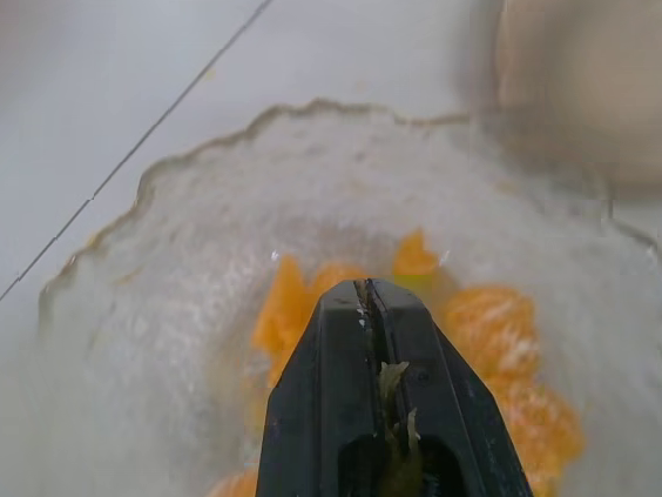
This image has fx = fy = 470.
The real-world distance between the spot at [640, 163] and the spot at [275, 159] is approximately 0.150 metres.
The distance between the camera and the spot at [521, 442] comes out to 0.137 metres.
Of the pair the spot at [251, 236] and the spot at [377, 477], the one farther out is the spot at [251, 236].
